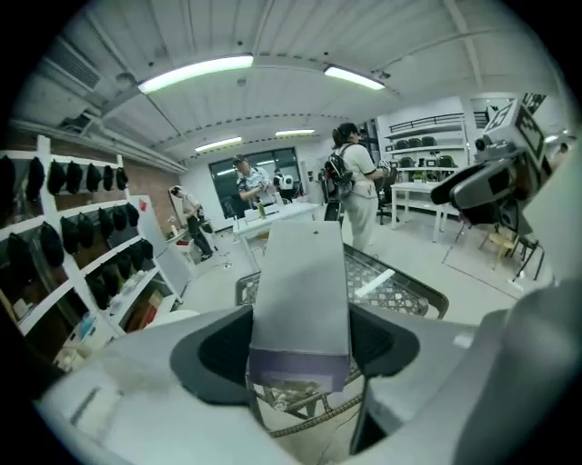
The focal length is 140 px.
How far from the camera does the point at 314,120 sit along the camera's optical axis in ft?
10.694

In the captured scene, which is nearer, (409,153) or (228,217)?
(409,153)

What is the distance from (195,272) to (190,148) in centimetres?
342.1

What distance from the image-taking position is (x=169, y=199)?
9.258 feet

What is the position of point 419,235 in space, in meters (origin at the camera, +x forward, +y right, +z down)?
(1.736, 1.958, -0.042)

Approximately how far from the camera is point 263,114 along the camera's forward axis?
2.547m

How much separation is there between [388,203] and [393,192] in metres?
0.507

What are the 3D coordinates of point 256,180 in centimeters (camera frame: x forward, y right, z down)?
(173.5, -51.7, -78.3)

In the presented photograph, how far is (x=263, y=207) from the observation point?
116.9cm

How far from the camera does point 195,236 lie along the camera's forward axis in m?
2.532

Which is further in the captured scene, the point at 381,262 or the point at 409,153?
the point at 409,153

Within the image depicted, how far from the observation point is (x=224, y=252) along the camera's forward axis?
276.0 cm

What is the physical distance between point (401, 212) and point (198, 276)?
430.5 cm

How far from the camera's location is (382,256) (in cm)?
159.7

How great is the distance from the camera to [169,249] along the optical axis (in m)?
1.688

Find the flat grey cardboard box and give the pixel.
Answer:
(299, 291)

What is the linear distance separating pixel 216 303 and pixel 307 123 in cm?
483.0

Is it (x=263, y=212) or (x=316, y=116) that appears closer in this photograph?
(x=263, y=212)
